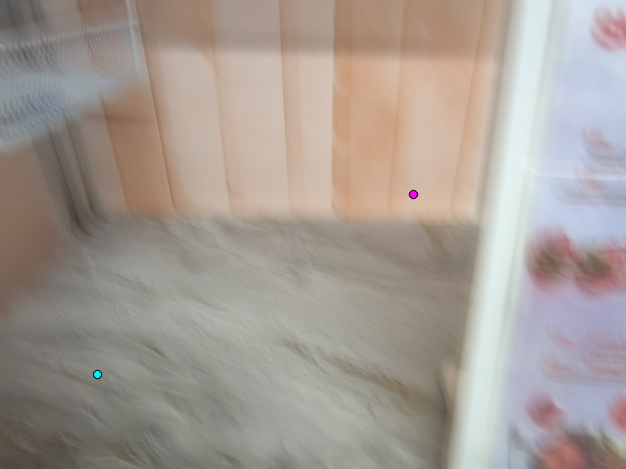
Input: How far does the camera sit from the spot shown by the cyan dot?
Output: 0.279 metres.
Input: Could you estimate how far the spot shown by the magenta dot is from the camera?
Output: 0.463 metres.
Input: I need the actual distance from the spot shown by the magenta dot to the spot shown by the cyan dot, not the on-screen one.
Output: 0.332 metres.
